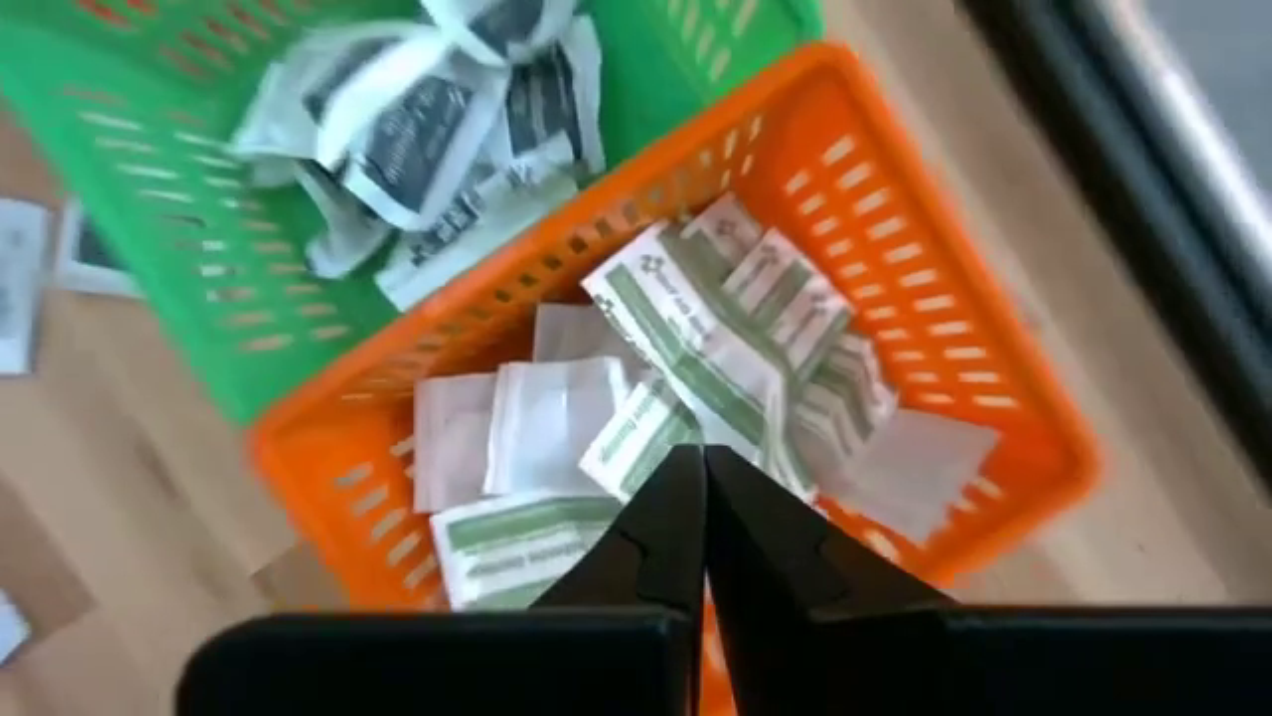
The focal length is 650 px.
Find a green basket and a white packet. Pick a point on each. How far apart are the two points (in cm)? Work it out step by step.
Green basket: pixel (130, 72), depth ≈ 16.2 cm
White packet: pixel (452, 398), depth ≈ 17.1 cm
Difference in the image plane ≈ 11.5 cm
Depth difference = 17.1 − 16.2 = 0.9 cm
Total distance = √(difference in the image plane² + depth difference²) = √(11.5² + 0.9²) = 11.5 cm
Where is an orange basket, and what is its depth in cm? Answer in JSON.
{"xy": [801, 146], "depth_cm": 15.6}
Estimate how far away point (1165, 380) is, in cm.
19.1
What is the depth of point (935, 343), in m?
0.161
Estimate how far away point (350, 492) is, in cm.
15.4
